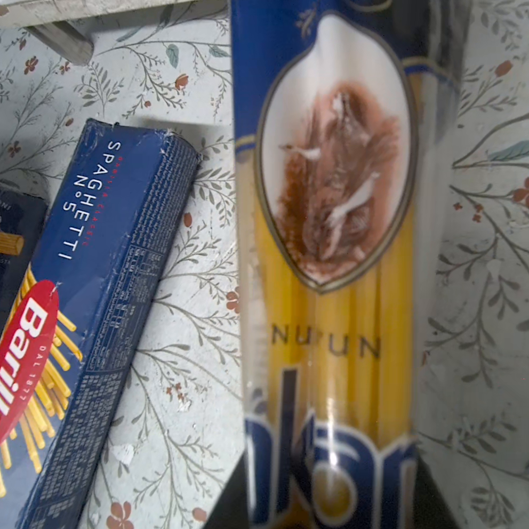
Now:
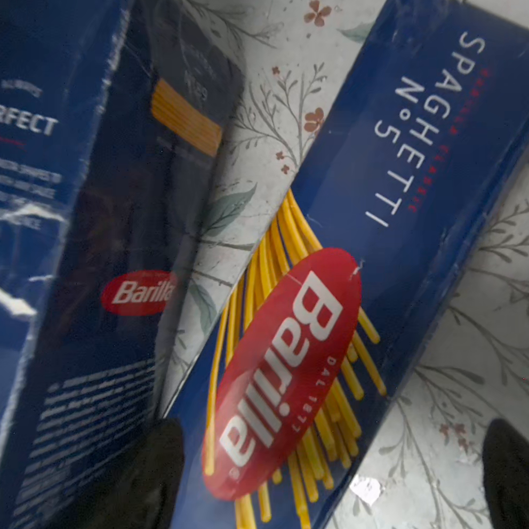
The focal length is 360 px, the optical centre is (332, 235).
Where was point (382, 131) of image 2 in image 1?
[66, 207]
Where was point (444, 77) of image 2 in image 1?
[98, 168]
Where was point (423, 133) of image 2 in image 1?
[88, 201]
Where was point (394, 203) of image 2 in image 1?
[74, 244]
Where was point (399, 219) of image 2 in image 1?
[77, 252]
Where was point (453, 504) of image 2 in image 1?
[178, 444]
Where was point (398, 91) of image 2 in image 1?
[75, 183]
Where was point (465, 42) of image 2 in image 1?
[110, 146]
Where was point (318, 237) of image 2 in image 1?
[35, 277]
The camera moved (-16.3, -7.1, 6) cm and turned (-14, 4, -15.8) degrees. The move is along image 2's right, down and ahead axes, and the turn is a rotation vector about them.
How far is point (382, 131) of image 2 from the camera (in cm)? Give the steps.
Same point in image 1: (66, 207)
Lens distortion: small, but non-square pixels can throw off triangulation
Estimated depth ≈ 11.8 cm
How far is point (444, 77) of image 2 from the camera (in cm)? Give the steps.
Same point in image 1: (98, 168)
Lens distortion: small, but non-square pixels can throw off triangulation
Estimated depth ≈ 11.9 cm
